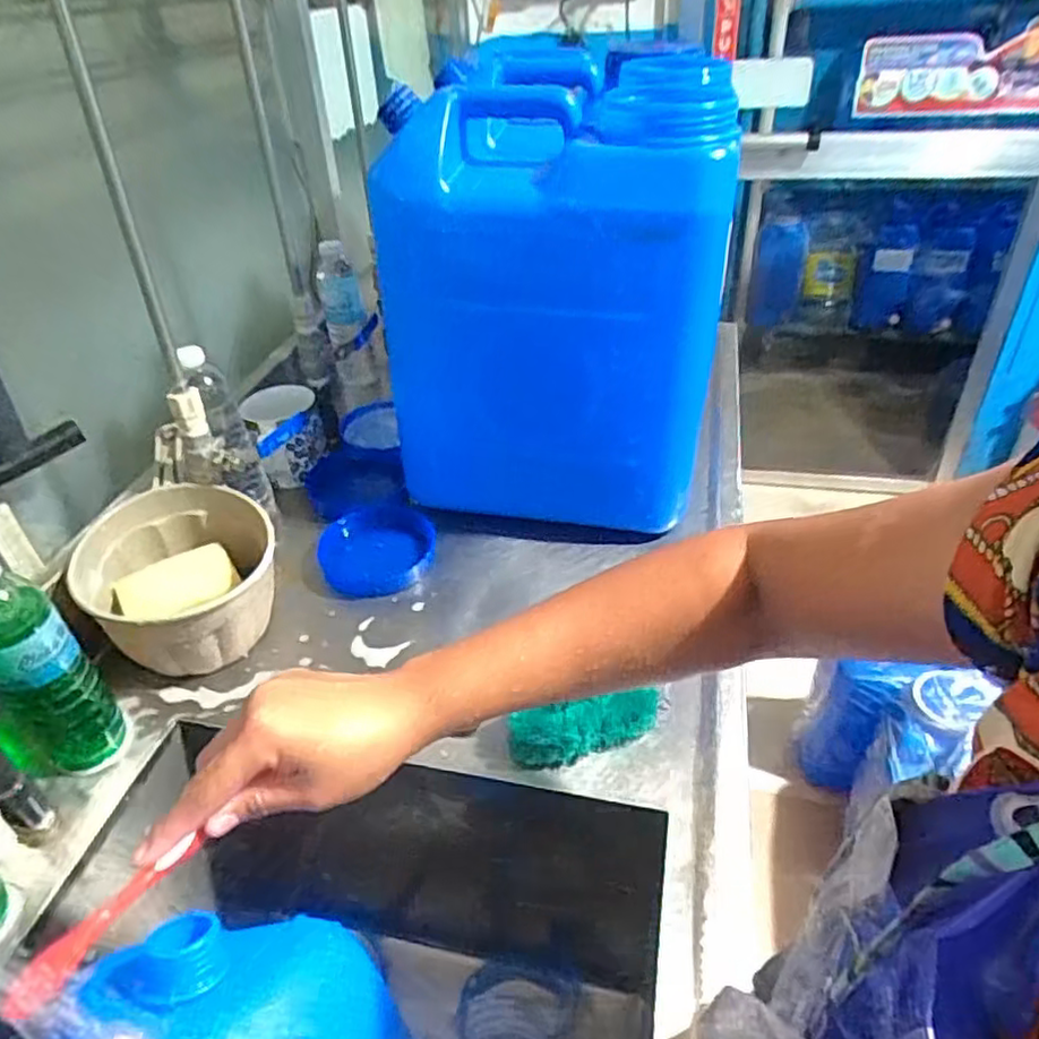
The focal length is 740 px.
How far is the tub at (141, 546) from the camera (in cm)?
68.5
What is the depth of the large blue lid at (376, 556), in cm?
81.3
